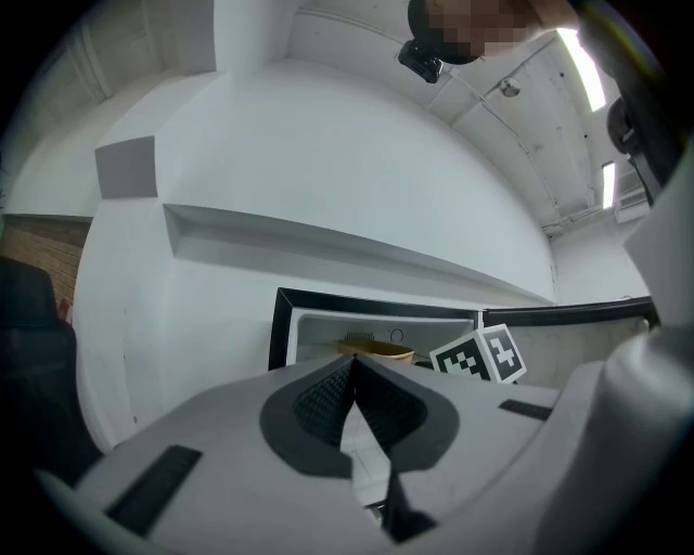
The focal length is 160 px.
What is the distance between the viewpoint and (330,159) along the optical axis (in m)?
0.56

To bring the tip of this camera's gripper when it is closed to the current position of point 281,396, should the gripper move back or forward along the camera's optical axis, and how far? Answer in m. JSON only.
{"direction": "back", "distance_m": 0.054}

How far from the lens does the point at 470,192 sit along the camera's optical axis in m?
0.90

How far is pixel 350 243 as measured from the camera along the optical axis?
0.62 m

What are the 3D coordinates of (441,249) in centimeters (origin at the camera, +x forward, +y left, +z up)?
(69.2, -42.8, 12.2)

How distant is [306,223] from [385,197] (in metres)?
0.34

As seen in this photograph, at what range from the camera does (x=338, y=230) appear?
1.739 ft

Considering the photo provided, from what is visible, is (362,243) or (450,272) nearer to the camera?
(362,243)

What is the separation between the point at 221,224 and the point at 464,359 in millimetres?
754

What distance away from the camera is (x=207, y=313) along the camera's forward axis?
477mm

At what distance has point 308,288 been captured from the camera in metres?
0.63

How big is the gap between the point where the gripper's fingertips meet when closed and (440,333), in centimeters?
36.2

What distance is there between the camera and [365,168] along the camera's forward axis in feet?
2.01

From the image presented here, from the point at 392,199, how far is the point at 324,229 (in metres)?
0.32

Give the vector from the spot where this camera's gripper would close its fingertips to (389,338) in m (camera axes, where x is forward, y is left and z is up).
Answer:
(0.344, -0.111, -0.130)

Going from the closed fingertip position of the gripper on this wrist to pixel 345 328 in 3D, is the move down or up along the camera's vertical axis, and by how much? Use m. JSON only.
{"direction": "down", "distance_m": 0.085}

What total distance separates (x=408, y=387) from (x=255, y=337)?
61.7cm

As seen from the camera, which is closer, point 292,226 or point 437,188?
point 292,226

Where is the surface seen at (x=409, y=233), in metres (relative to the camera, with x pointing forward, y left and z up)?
(0.634, -0.246, 0.174)

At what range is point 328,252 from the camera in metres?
0.68

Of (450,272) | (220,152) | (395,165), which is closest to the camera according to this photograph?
(220,152)

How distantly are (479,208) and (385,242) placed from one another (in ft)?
2.96

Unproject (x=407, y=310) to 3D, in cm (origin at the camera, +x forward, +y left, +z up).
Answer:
(25.1, -9.3, -5.5)

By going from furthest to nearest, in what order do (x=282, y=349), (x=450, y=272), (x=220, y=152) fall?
(x=450, y=272) → (x=220, y=152) → (x=282, y=349)

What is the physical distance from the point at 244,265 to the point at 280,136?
21.04 inches

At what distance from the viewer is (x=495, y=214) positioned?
1.00m

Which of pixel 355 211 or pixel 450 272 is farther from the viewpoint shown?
pixel 450 272
